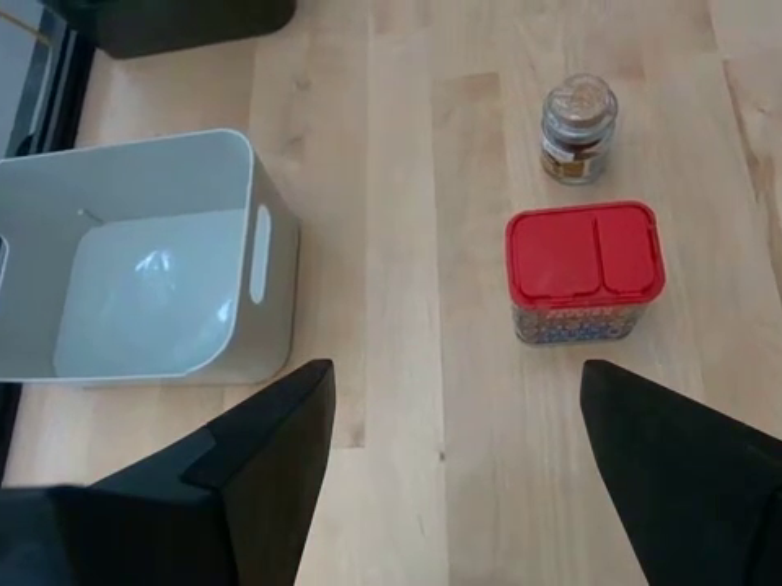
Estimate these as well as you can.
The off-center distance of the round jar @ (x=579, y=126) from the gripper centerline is 79 mm to the right.
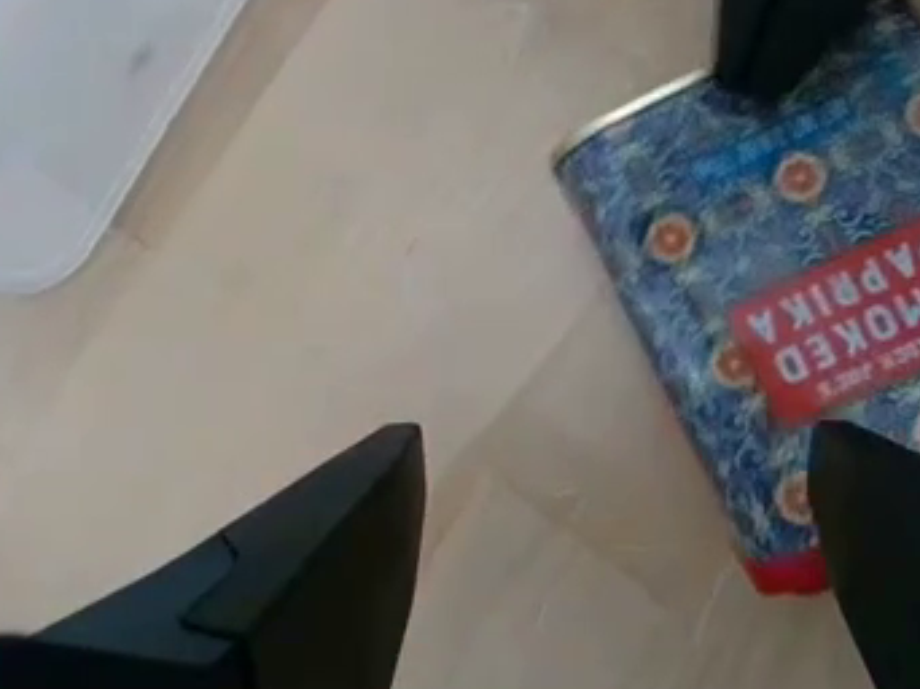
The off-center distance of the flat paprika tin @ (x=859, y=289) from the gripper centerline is 40 mm to the right.
